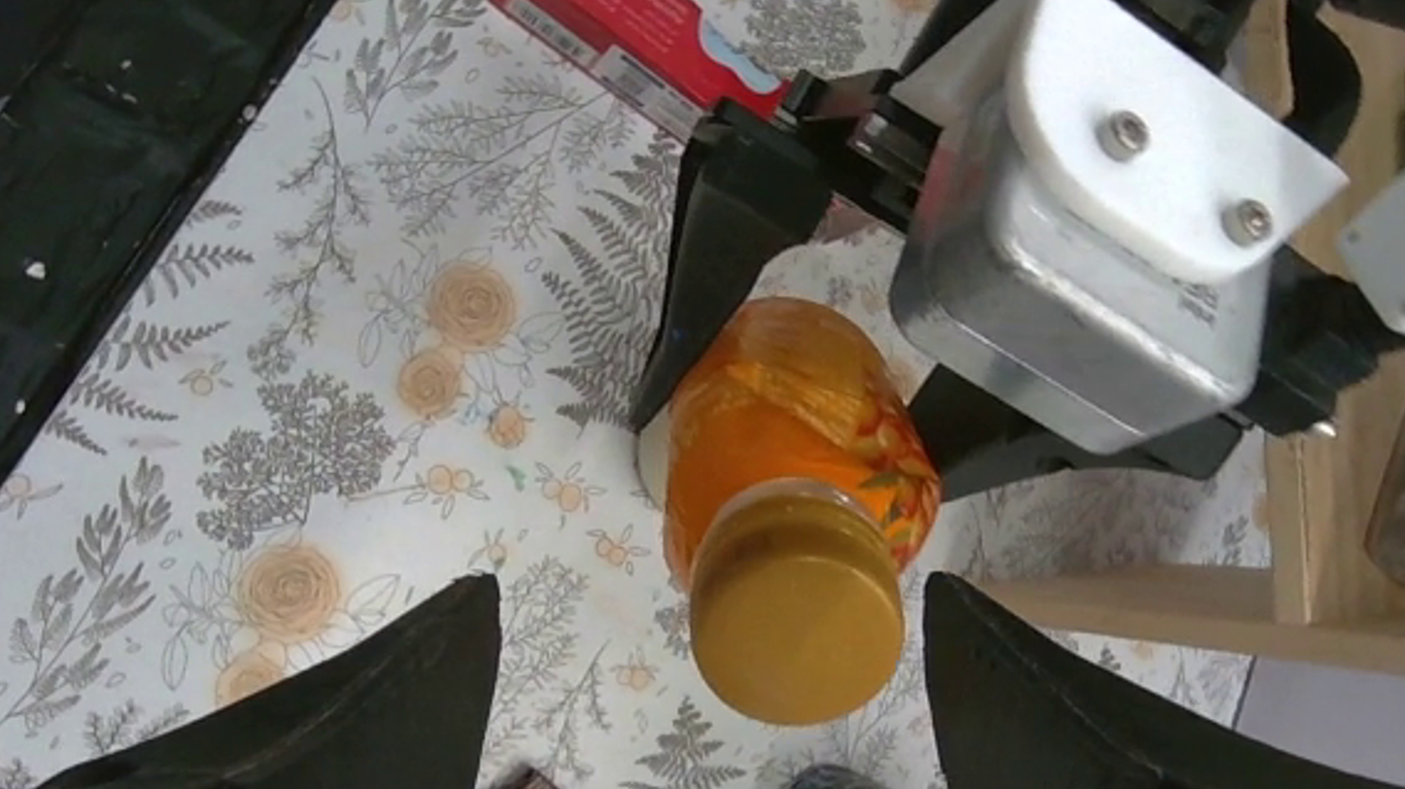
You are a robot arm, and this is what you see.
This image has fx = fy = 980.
the orange bottle grasp width - 2.3 in
